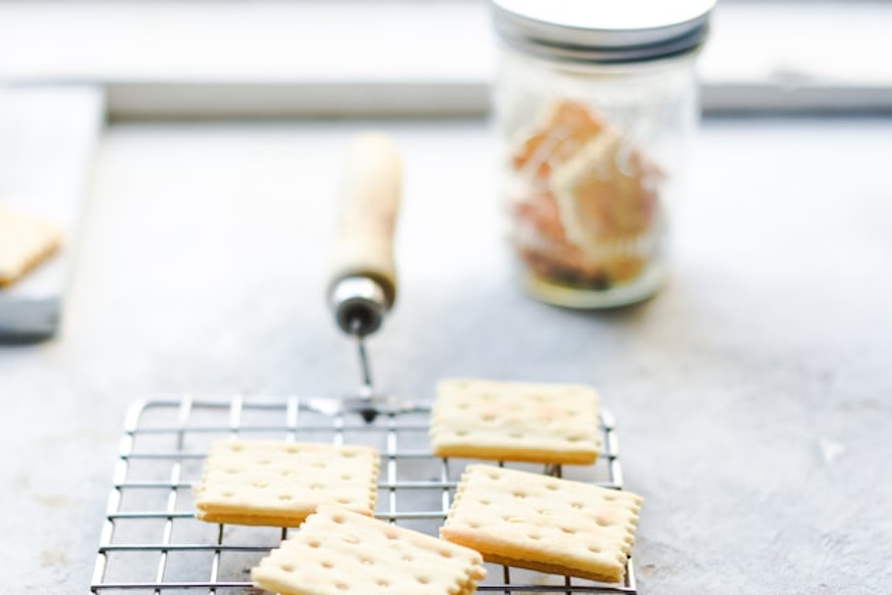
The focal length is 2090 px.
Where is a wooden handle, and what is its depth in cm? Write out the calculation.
Pixel: (369, 214)
Edges: (375, 134), (386, 306)
Apparent span = √((386 − 375)² + (306 − 134)²) = 172 px
True span ≈ 5.9 cm
Distance = focal length × true span / apparent span = 2090 × 5.9 / 172 = 71.7 cm
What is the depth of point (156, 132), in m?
0.899
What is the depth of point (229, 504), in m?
0.638
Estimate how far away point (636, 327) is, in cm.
77.3
